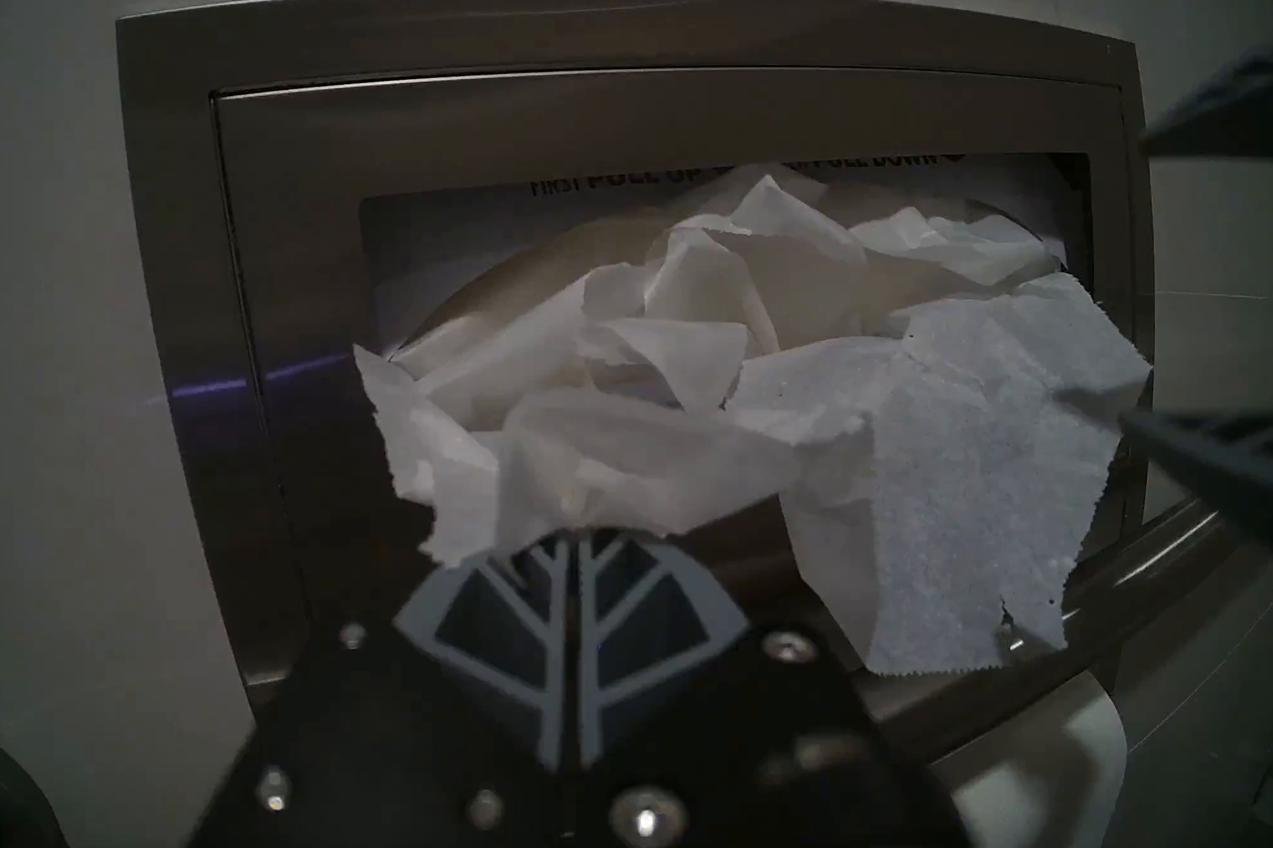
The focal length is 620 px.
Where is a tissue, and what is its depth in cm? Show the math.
Position in the image: (838, 364)
Opposite edges: (448, 320), (1103, 485)
Apparent size = sqrt((1103 - 448)^2 + (485 - 320)^2) = 675 px
True size: about 19.7 cm
Distance = focal length * true size / apparent size = 620 * 19.7 / 675 = 18.1 cm
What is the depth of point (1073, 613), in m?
0.20
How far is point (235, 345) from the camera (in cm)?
16.8
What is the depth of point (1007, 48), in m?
0.23
